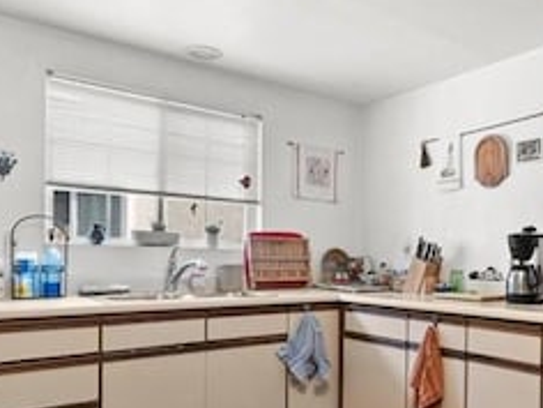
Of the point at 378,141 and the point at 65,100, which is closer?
the point at 65,100

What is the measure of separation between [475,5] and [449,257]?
5.30 feet

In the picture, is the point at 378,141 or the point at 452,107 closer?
the point at 452,107

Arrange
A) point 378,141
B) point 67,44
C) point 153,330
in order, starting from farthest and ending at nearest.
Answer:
1. point 378,141
2. point 67,44
3. point 153,330

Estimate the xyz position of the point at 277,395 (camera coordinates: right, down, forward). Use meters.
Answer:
(0.06, 1.11, 3.16)

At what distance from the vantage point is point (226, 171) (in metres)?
3.95

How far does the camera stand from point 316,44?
329 centimetres

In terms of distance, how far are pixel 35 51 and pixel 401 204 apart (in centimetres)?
241

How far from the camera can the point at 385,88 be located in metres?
4.01

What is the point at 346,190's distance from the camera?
4.35 meters

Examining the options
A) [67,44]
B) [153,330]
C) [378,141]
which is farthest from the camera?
[378,141]

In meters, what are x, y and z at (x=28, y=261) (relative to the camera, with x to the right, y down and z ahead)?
(-1.19, 0.32, 3.16)

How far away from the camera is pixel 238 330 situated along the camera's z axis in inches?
121

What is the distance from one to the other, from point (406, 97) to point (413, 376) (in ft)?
7.19

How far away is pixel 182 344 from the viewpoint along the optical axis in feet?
9.59

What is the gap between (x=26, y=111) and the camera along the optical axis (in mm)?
3339

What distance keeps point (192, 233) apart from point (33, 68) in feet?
4.14

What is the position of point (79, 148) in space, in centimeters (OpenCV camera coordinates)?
(-103, -29, 351)

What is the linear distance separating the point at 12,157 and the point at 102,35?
0.84 m

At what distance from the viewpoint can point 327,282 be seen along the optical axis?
416 centimetres

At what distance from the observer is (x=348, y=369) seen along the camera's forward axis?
10.8 feet

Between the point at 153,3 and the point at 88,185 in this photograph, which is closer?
the point at 153,3

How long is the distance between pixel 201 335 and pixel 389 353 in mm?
1027
